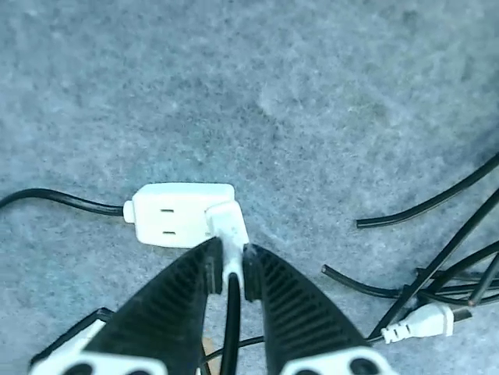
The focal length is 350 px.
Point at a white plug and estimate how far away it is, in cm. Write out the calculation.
Location: (167, 211)
Endpoints: (178, 183), (178, 247)
Apparent size = 247 − 183 = 64 px
Real size ≈ 3.3 cm
Distance = focal length × real size ÷ apparent size = 350 × 3.3 ÷ 64 = 18.0 cm
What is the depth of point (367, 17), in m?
0.161
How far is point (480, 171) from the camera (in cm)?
17.7
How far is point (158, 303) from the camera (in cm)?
9.4
